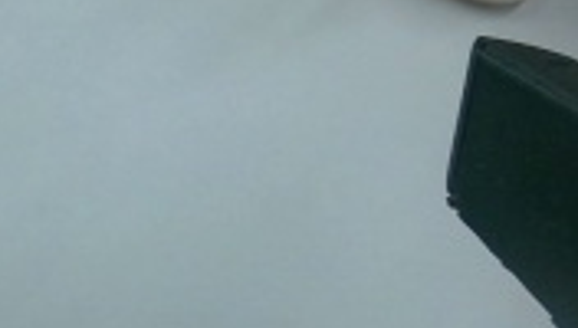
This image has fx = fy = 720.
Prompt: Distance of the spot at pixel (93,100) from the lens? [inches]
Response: about 10.3 in

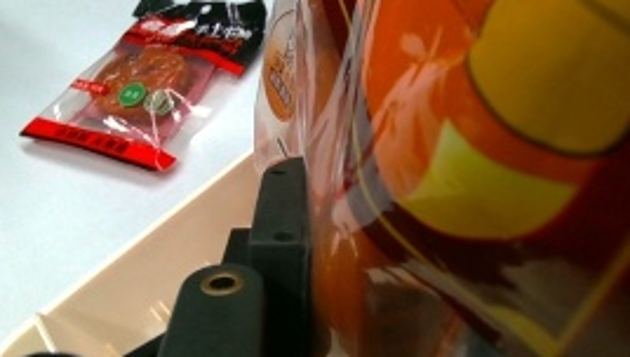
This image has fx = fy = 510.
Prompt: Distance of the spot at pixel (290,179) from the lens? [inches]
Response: about 4.3 in

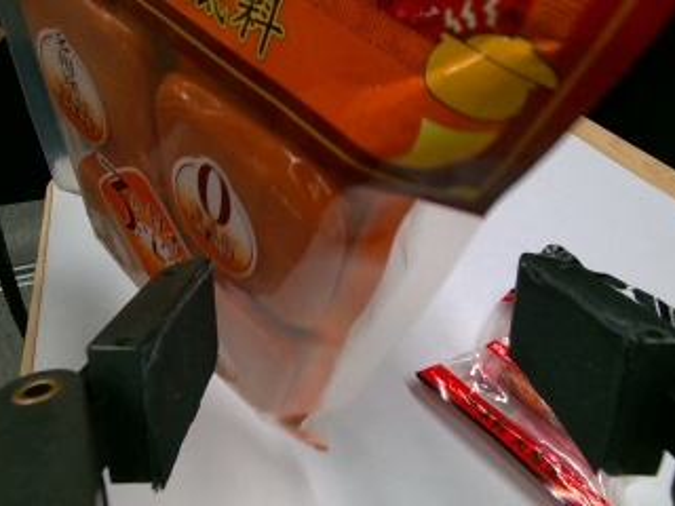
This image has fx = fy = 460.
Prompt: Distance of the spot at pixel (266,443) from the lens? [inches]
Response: about 9.3 in

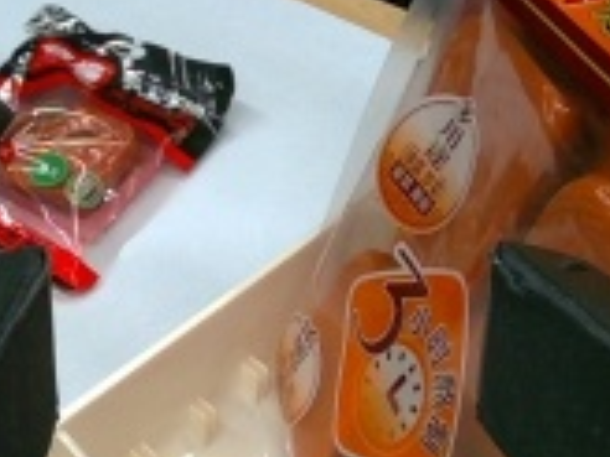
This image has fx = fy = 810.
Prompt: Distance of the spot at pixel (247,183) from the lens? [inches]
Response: about 14.9 in

